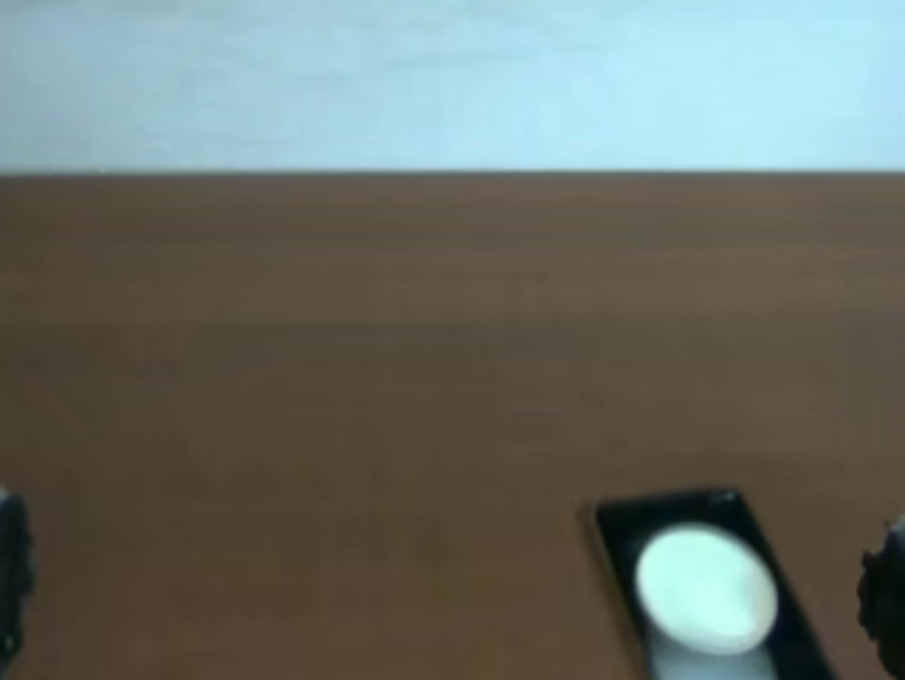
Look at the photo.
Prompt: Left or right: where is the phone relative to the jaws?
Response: Confirmed: right.

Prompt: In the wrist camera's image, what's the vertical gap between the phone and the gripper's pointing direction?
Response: You need 22.8 cm down.

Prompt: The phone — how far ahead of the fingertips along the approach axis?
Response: That'd be 17.8 cm.

